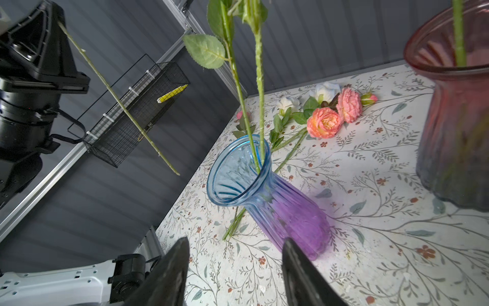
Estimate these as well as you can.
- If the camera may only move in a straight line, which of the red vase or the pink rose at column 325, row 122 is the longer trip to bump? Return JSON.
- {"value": "the pink rose"}
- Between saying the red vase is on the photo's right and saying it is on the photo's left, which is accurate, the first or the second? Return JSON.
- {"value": "the first"}
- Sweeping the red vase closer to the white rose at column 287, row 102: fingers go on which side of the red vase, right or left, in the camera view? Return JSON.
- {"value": "right"}
